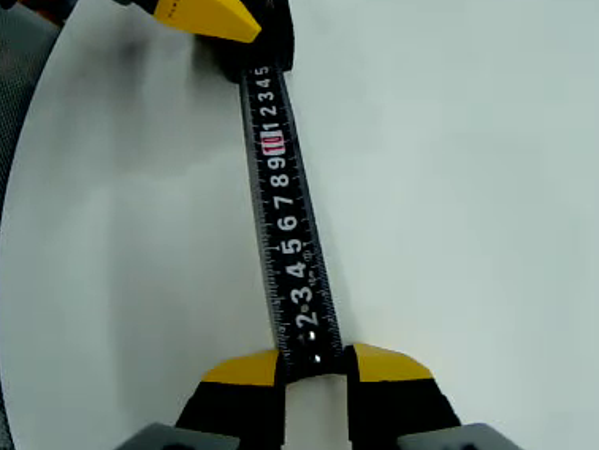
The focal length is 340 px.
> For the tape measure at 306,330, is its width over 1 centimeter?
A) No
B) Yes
B
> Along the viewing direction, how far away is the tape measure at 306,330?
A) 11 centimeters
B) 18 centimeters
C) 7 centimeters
A
